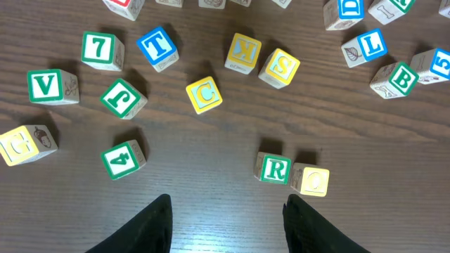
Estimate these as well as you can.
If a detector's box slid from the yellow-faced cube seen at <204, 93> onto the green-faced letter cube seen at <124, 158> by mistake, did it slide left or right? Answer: Left.
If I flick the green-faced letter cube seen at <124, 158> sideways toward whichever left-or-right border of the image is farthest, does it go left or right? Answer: Right.
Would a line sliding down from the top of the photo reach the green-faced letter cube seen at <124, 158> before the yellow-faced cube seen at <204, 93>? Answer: No.
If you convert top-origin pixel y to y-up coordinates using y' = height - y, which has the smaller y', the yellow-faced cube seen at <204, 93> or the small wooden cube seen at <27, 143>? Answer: The small wooden cube.
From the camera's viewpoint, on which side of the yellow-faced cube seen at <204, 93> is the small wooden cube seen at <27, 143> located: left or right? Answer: Left.
